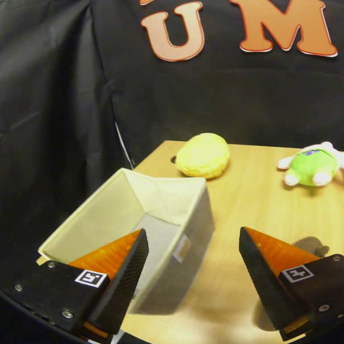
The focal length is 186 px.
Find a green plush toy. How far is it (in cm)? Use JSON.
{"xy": [313, 165], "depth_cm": 35.5}
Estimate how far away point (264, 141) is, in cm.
69.6
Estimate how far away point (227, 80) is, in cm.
63.3
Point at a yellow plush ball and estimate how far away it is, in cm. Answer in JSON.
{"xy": [203, 154], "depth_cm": 49.0}
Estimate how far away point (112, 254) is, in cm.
9.6
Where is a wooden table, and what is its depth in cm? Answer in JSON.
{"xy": [266, 210], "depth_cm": 38.6}
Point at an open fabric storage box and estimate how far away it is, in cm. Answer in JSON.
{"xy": [163, 215], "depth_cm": 37.7}
